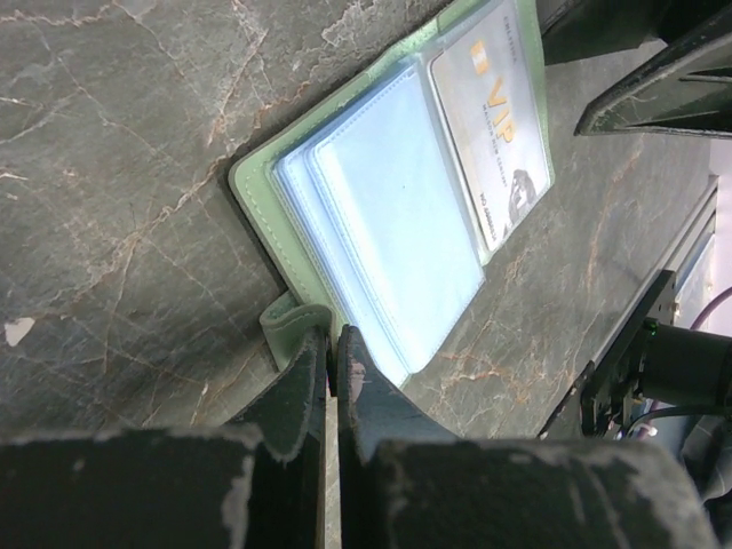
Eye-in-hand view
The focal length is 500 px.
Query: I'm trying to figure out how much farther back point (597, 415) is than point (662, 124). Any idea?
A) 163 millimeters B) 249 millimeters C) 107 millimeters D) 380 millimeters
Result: A
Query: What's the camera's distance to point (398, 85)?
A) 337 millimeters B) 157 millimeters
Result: B
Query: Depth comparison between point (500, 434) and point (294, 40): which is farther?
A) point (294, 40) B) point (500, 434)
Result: B
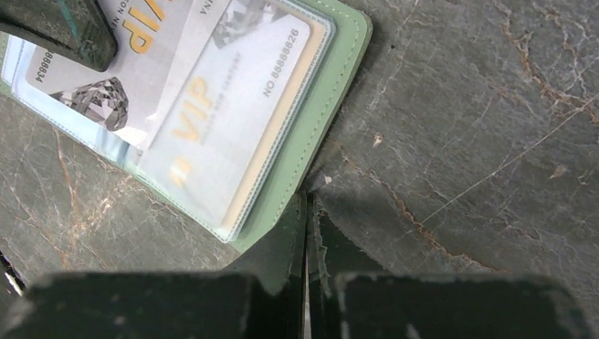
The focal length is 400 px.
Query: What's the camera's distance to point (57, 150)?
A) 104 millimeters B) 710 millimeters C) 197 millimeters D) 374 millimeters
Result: C
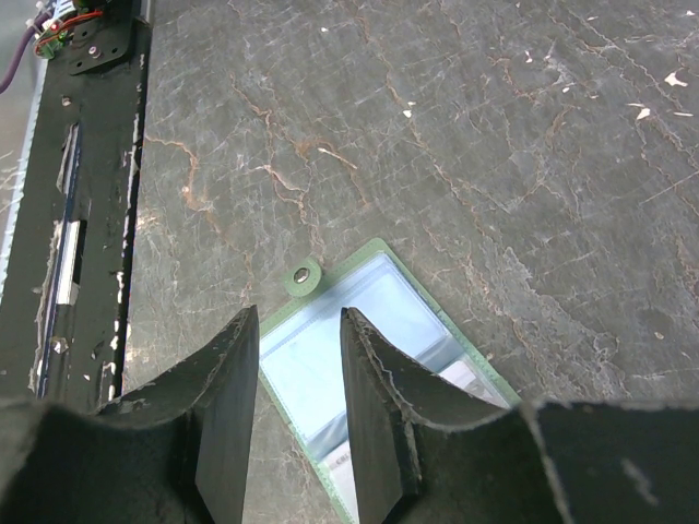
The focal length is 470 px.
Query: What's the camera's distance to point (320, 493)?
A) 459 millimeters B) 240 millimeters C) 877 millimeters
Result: B
